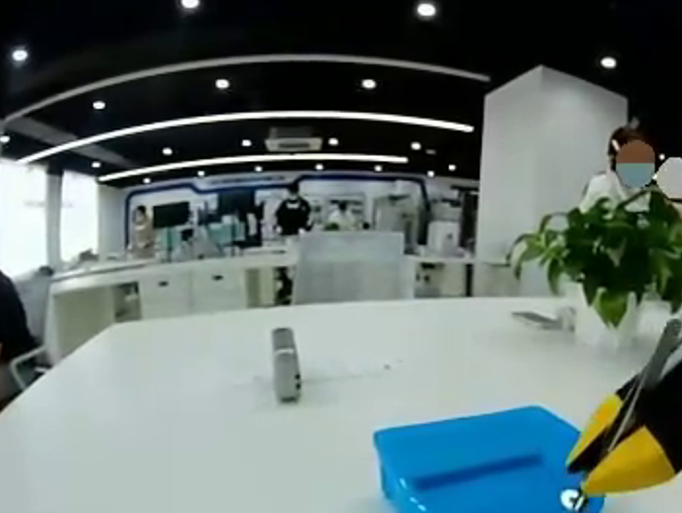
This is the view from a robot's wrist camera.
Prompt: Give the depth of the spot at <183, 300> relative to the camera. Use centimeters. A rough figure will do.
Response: 262

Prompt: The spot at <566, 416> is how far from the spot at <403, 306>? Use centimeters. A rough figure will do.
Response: 71

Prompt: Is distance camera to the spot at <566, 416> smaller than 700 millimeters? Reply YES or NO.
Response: YES

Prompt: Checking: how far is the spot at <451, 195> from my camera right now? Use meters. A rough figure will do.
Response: 5.07

